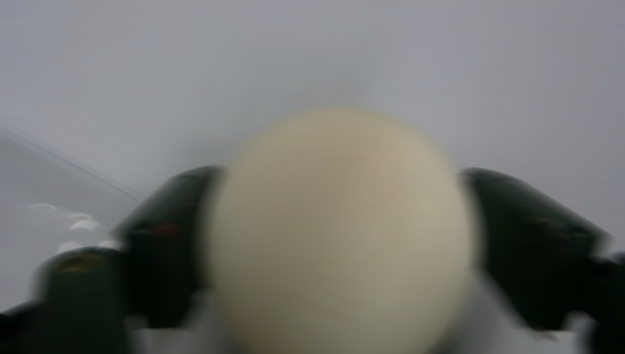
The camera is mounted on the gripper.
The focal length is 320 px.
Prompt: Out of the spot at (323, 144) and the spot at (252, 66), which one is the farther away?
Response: The spot at (252, 66).

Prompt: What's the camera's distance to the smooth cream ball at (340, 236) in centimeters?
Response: 6.6 cm.

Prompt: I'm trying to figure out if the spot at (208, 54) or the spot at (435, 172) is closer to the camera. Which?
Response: The spot at (435, 172).

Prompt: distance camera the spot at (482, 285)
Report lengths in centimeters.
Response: 10.0 cm.

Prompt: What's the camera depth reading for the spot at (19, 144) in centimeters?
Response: 12.3 cm.

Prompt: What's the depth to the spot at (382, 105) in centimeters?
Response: 12.0 cm.

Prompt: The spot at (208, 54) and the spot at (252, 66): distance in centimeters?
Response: 2.0 cm.

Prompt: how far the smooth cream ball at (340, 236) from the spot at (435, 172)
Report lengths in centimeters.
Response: 2.6 cm.

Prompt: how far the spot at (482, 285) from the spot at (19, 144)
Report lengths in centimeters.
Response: 17.5 cm.

